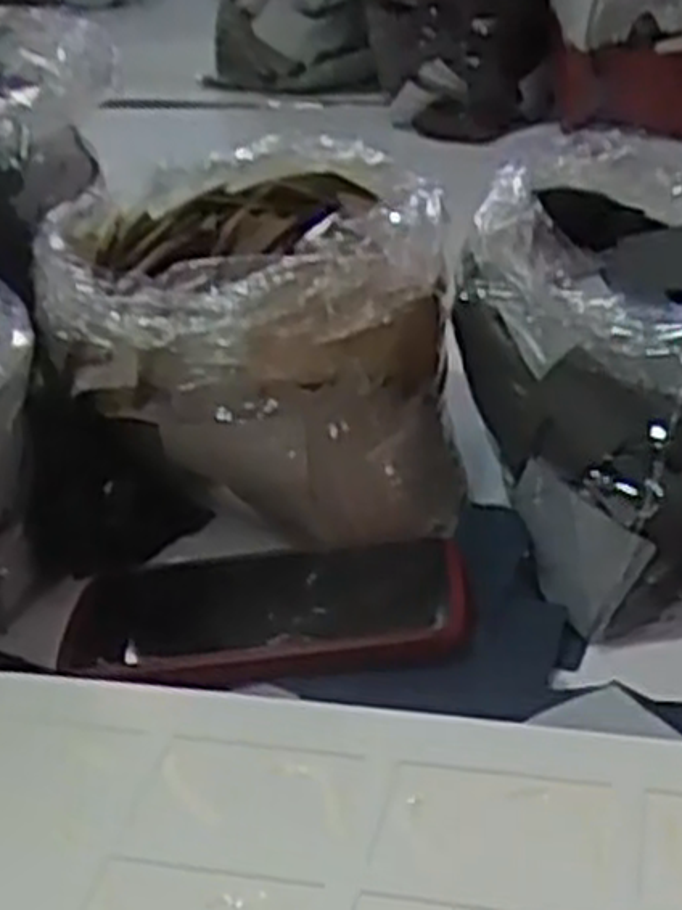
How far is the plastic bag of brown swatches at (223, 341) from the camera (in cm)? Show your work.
Endpoints: (35, 319), (447, 319)
Actual size ≈ 20.9 cm
Apparent size = 447 - 35 = 412 px
Focal length ≈ 1260 px
Distance = focal length × actual size / apparent size = 1260 × 20.9 / 412 = 63.9 cm
